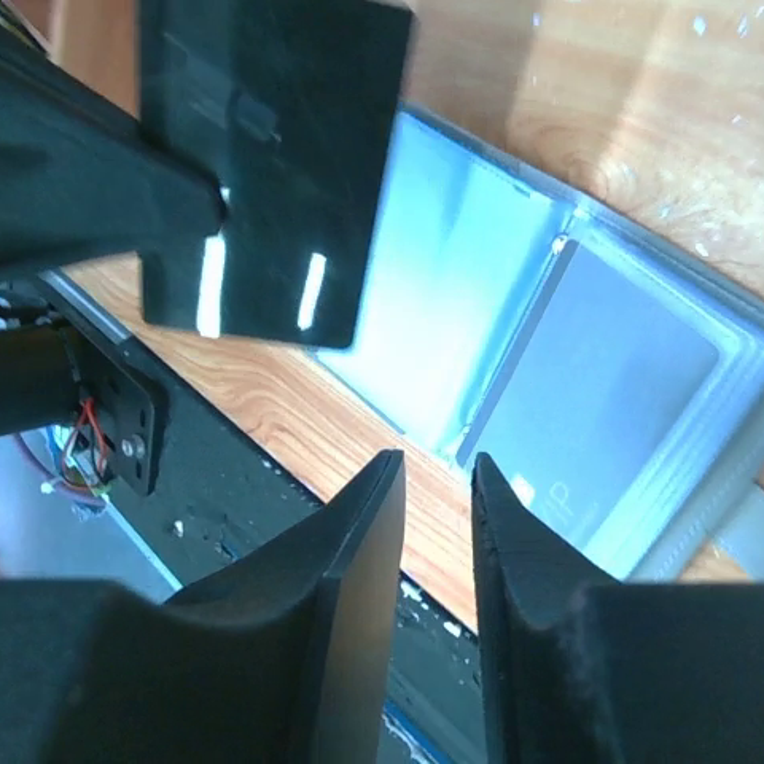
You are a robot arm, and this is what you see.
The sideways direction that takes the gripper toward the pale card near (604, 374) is right.
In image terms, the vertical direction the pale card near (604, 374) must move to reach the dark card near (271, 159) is up.
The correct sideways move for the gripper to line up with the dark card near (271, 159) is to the left.
